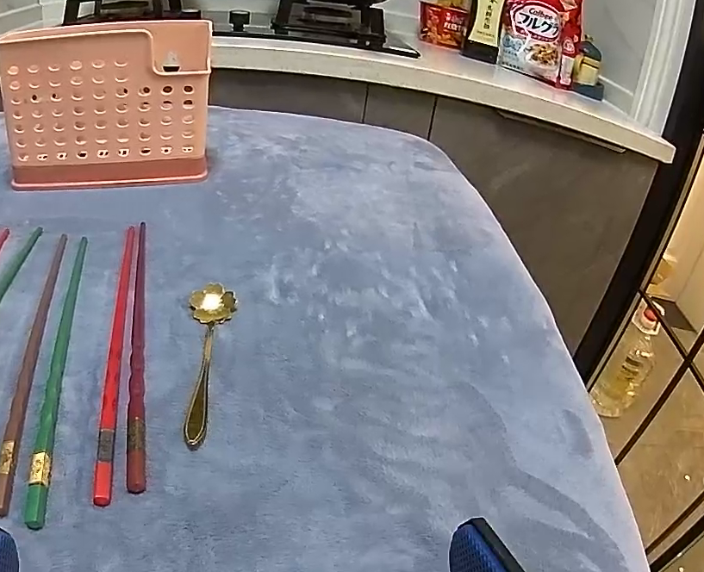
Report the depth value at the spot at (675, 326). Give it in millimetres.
2052 mm
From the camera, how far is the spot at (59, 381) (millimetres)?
247 mm
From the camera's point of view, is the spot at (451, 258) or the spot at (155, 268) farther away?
the spot at (451, 258)
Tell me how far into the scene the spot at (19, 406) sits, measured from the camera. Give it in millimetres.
226 mm
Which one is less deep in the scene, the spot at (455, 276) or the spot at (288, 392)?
the spot at (288, 392)
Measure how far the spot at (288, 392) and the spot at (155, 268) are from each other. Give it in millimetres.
141 mm
